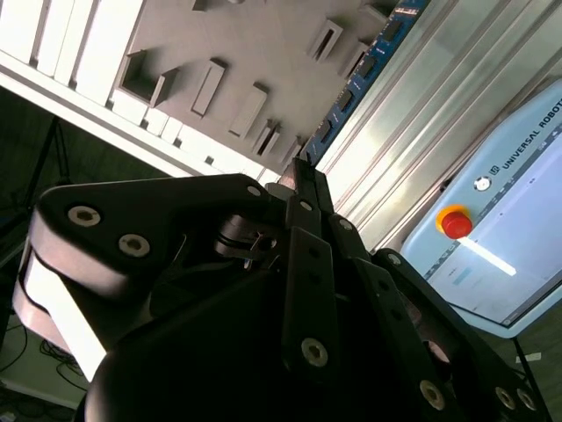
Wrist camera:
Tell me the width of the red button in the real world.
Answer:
For the red button, the width is 2.7 cm.
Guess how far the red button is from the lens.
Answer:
Along the camera's viewing axis, the red button is 36.5 cm out.
